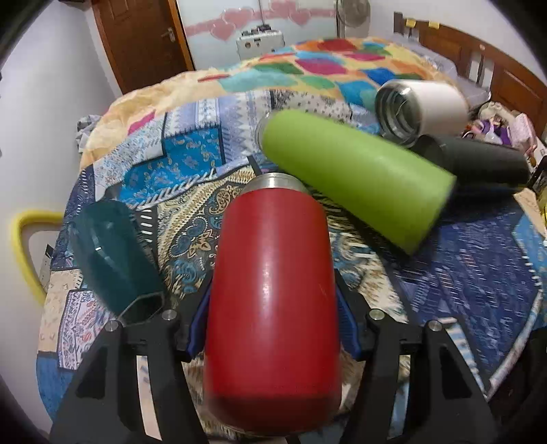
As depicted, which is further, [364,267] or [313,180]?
[313,180]

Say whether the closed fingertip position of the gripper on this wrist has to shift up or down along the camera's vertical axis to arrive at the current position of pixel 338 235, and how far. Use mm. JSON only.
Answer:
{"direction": "up", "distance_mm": 23}

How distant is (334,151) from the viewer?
0.456ft

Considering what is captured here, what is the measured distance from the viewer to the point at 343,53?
648 mm

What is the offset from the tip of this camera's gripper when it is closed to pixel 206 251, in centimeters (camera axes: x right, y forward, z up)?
(-5.6, 3.6, 0.9)

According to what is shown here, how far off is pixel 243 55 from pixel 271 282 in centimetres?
171.8

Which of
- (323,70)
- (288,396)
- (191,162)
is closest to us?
(288,396)

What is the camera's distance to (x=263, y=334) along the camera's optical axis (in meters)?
0.065

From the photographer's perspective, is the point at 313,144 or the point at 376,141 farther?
the point at 313,144

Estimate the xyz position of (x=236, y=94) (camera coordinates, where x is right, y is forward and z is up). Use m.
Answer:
(-0.080, 0.381, 0.263)

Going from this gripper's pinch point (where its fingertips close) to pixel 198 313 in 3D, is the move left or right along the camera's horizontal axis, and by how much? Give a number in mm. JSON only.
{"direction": "left", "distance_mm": 31}

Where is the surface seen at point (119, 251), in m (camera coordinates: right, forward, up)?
(-0.108, 0.116, -0.022)

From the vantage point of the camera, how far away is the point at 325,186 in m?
0.154

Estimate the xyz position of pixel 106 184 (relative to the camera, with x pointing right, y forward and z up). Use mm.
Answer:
(-399, 376, 85)

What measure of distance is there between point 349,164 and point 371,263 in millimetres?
71

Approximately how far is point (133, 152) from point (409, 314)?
502 mm

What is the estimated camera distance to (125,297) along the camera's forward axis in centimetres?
10.4

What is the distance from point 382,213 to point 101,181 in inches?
22.38

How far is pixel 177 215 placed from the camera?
19.5cm

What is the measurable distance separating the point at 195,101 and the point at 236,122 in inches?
4.46

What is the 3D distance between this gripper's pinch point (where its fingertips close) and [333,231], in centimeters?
5.8

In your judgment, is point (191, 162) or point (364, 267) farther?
point (191, 162)

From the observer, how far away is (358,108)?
457 mm

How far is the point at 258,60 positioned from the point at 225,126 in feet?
1.531

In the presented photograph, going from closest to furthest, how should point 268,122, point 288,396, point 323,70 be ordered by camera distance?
point 288,396, point 268,122, point 323,70

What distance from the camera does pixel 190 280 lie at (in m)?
0.149

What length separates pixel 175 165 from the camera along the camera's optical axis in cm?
36.0
